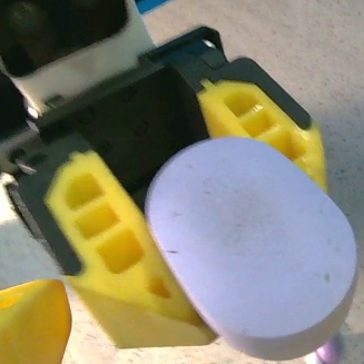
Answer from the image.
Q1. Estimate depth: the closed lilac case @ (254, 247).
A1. About 10.0 cm.

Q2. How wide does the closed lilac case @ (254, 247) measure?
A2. About 4.1 cm.

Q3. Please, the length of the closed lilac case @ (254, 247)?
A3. About 5.9 cm.

